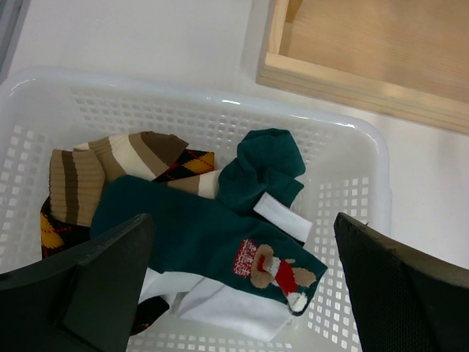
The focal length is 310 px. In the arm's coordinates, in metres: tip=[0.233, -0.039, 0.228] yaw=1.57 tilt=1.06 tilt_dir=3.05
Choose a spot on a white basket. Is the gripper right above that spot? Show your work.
White basket: pixel (46, 109)
Where the gripper would land: (218, 229)
Gap right in the image ≈ -0.160 m
Gap up in the image ≈ 0.107 m
Image right, in the arm's axes = (cos(yaw), sin(yaw)) = (cos(1.57), sin(1.57)) = (0.001, 1.000)
Image up, in the arm's axes = (-sin(yaw), cos(yaw)) = (-1.000, 0.001)
Move = gap right × image right + gap up × image up = -0.160 × (0.001, 1.000) + 0.107 × (-1.000, 0.001) = (-0.107, -0.160) m
Target = tip + move = (0.233, -0.039) + (-0.107, -0.160) = (0.126, -0.199) m
Distance to move = √((-0.107)² + (-0.160)²) = 0.192 m
Lined up (within 0.02 m)? 0.192 ≥ 0.02, so no
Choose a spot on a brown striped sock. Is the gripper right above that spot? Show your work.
Brown striped sock: pixel (77, 175)
Where the gripper would land: (218, 229)
Gap right in the image ≈ -0.138 m
Gap up in the image ≈ 0.052 m
Image right, in the arm's axes = (cos(yaw), sin(yaw)) = (cos(1.57), sin(1.57)) = (0.001, 1.000)
Image up, in the arm's axes = (-sin(yaw), cos(yaw)) = (-1.000, 0.001)
Move = gap right × image right + gap up × image up = -0.138 × (0.001, 1.000) + 0.052 × (-1.000, 0.001) = (-0.052, -0.138) m
Target = tip + move = (0.233, -0.039) + (-0.052, -0.138) = (0.181, -0.177) m
Distance to move = √((-0.052)² + (-0.138)²) = 0.147 m
Lined up (within 0.02 m)? 0.147 ≥ 0.02, so no
